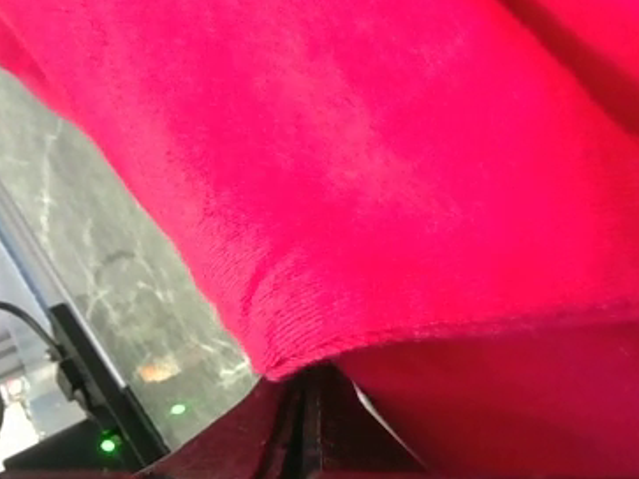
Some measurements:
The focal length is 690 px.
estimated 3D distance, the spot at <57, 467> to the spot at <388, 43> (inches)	13
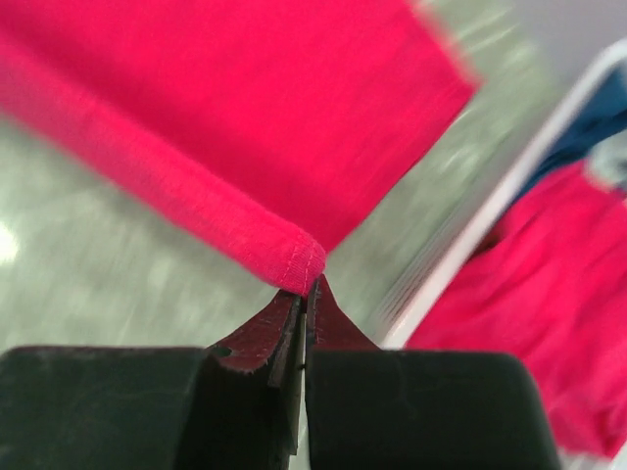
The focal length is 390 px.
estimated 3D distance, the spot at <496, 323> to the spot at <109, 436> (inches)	11
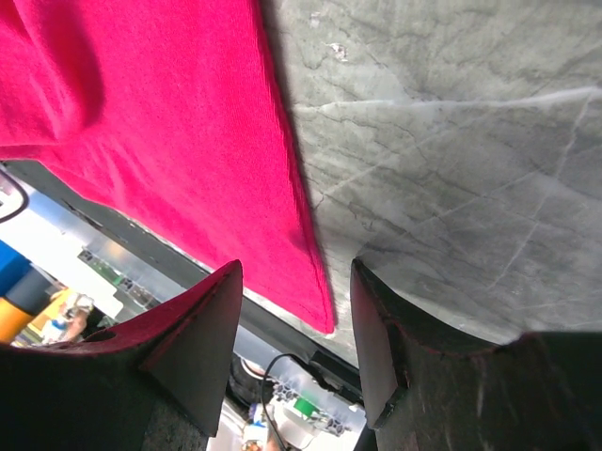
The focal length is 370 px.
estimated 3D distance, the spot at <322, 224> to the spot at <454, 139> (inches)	3
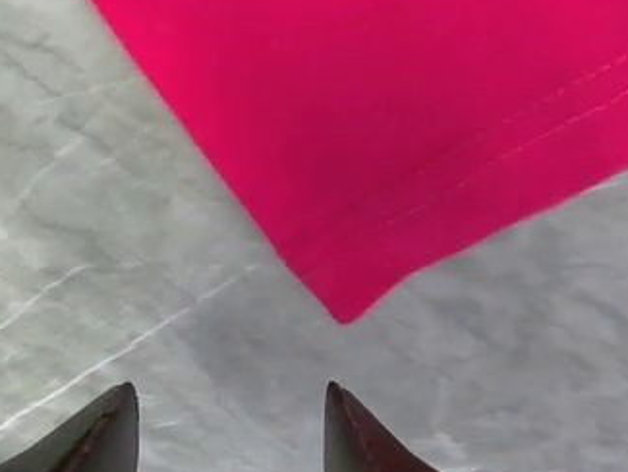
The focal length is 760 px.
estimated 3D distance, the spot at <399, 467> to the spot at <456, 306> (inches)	3
